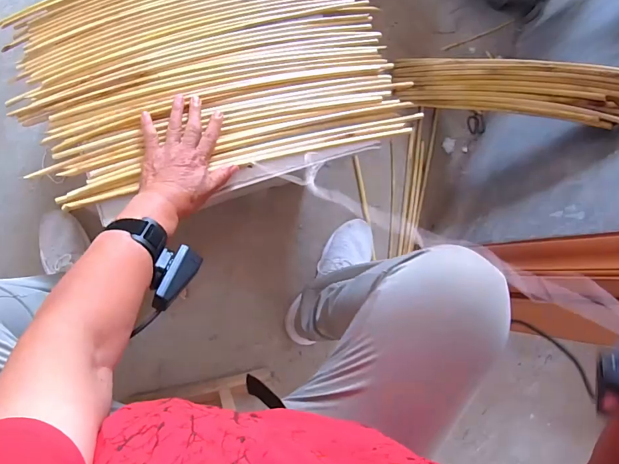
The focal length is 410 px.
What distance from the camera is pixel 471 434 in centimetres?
93.6

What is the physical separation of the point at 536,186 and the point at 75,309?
708mm

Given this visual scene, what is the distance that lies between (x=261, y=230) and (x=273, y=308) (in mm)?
147

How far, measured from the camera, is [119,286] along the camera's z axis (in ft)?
1.023

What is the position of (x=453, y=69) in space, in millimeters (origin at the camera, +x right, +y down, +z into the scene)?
(292, -318, 727)

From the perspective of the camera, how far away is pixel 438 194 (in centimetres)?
92.1

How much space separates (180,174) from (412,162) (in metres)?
0.597

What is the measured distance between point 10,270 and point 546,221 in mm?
913

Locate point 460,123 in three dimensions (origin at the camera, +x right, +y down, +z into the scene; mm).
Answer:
(389, -276, 968)

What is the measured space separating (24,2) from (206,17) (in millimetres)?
549

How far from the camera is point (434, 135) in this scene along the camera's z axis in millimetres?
931

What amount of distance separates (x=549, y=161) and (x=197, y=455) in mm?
718

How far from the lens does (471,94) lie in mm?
724

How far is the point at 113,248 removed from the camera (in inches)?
13.26

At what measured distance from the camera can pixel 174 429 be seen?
8.35 inches

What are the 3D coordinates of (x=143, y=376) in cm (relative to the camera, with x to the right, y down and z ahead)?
(-29.9, 26.6, 67.4)

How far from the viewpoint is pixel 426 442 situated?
14.38 inches

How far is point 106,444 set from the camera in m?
0.197
